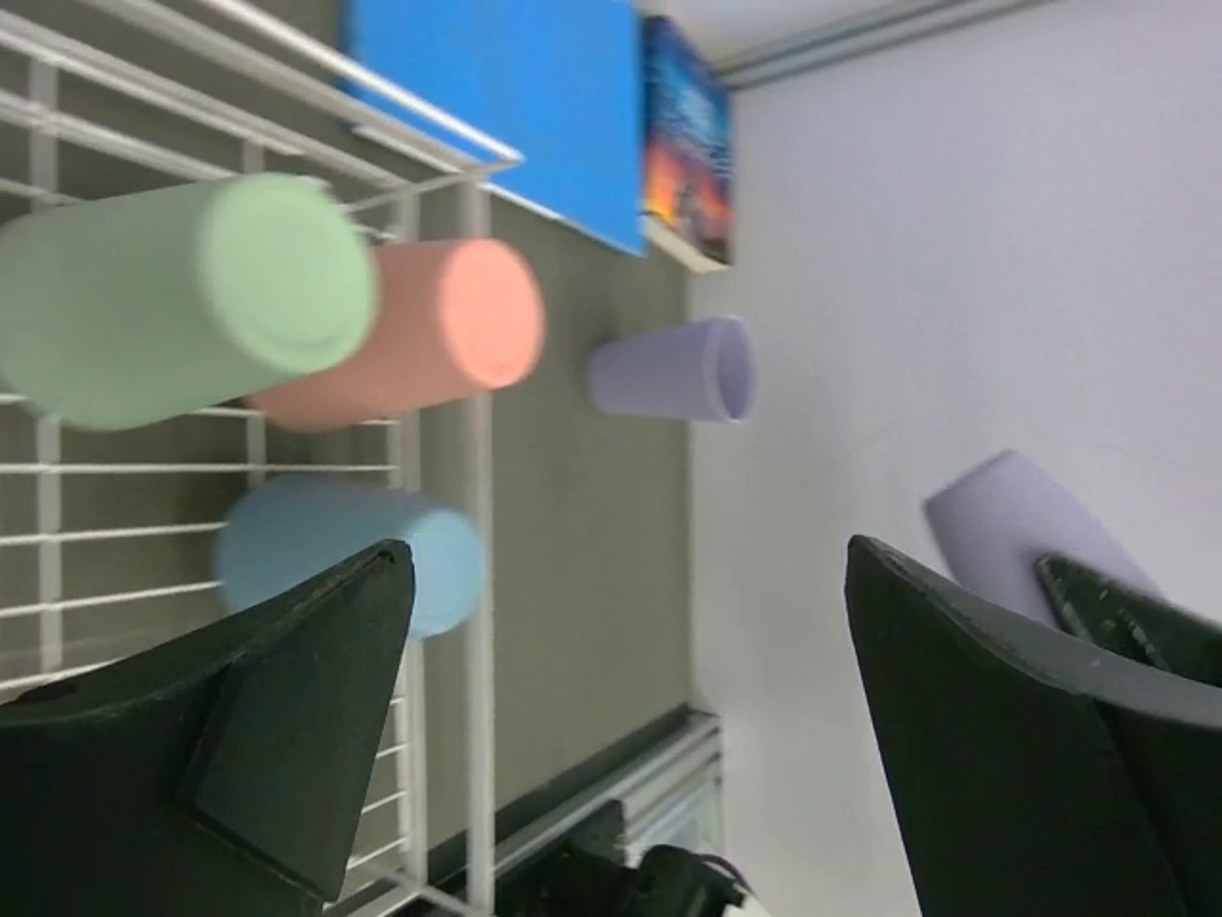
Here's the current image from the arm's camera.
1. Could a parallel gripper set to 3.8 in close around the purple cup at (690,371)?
Yep
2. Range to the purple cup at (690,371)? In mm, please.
About 580 mm from the camera.
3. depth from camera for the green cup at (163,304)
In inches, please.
The camera is 8.3 in from the green cup at (163,304).
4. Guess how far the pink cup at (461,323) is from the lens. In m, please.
Its depth is about 0.284 m.
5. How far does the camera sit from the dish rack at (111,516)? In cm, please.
I'd say 33.7 cm.
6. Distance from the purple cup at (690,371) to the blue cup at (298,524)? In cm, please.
Around 34.0 cm.
